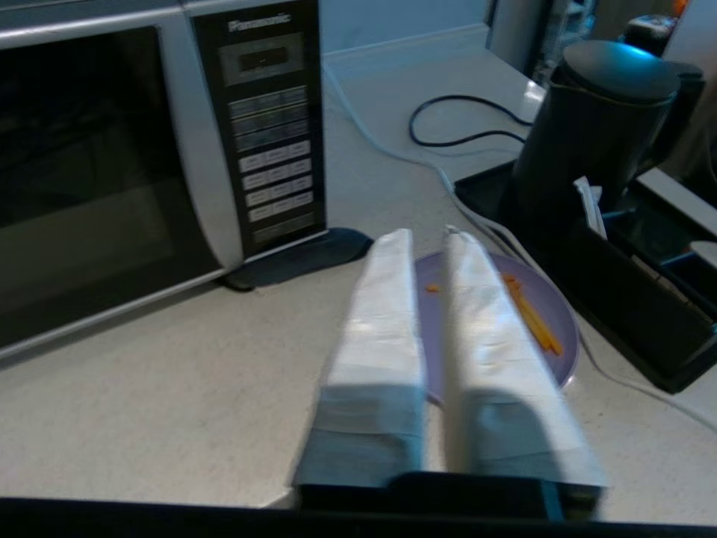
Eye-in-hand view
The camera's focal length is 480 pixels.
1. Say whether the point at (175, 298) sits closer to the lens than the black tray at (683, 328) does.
No
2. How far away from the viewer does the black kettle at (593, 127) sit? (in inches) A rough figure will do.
It's about 18 in away.
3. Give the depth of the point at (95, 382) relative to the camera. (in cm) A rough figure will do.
45 cm or so.
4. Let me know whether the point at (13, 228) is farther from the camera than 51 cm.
No
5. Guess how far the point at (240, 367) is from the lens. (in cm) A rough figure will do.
47 cm from the camera.
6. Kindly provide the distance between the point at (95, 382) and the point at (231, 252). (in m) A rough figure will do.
Best guess: 0.17 m.
